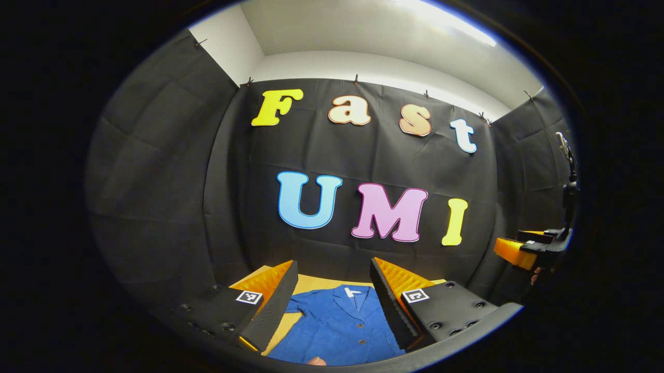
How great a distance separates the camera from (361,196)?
0.801 meters

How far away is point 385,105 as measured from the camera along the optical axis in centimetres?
80.8

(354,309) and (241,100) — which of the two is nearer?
(354,309)

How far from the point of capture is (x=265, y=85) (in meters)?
0.859

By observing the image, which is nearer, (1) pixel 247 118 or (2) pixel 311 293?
(2) pixel 311 293

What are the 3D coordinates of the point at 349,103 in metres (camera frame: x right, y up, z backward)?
(0.100, 0.577, -0.840)

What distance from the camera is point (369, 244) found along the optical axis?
2.596 ft

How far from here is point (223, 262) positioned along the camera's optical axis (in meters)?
0.778

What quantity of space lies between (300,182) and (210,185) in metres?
0.550

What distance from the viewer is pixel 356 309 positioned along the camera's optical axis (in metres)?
0.527

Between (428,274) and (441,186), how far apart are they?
577mm

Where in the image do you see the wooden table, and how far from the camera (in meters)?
(311,284), 0.733 meters

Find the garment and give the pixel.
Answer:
(337,326)

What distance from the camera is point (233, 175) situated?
85.3 cm

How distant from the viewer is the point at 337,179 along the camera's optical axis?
811 millimetres

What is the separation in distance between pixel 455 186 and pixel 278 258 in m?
1.095

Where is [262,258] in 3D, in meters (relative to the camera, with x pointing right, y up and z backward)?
(-0.419, -0.458, -0.849)

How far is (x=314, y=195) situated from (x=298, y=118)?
1.620 feet
